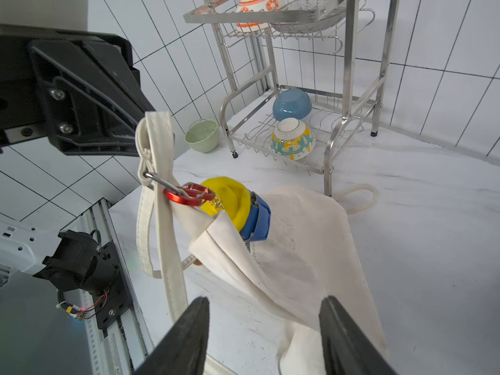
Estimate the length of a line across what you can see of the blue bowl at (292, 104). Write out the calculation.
True size: about 10.5 cm
Edge pixels: (273, 106), (311, 102)
Size in the image = sqrt((311 - 273)^2 + (106 - 102)^2) = 38 px
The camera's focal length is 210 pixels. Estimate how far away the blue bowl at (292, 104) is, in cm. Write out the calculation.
Distance = focal length * true size / size in the image = 210 * 10.5 / 38 = 58.0 cm
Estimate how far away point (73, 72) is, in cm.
11.3
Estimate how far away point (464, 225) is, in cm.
36.9
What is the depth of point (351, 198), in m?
0.458
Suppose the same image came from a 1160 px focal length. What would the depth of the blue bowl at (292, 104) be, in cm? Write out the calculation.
Distance = focal length * true size / size in the image = 1160 * 10.5 / 38 = 320.5 cm
